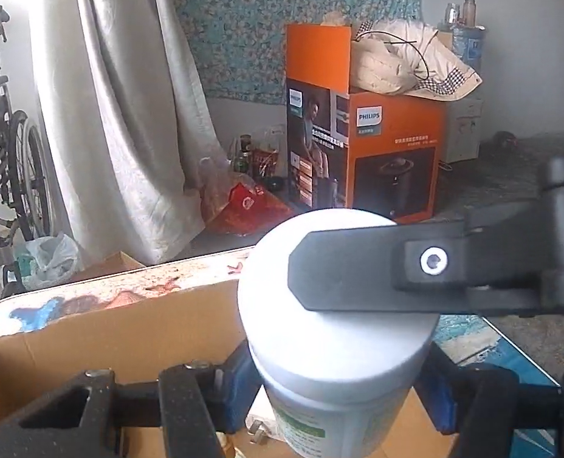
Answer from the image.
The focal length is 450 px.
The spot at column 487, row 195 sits 1.96 m from the camera.
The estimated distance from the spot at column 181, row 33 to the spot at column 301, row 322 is 1.30 m.
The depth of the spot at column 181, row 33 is 1.22 m.
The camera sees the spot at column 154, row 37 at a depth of 1.19 m.
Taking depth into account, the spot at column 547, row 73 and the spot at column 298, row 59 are 2.02 m apart.
